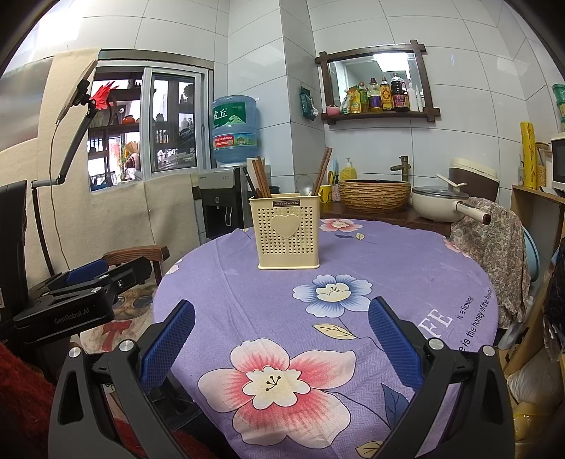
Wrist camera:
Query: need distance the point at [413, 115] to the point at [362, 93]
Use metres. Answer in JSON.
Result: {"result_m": 0.335}
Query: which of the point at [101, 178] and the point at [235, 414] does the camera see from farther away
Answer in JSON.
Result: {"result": "point at [101, 178]"}
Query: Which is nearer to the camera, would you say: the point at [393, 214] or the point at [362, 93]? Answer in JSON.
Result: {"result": "point at [393, 214]"}
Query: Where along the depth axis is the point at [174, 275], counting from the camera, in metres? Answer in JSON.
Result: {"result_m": 0.450}
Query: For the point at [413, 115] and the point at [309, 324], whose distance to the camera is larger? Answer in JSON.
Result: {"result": "point at [413, 115]"}
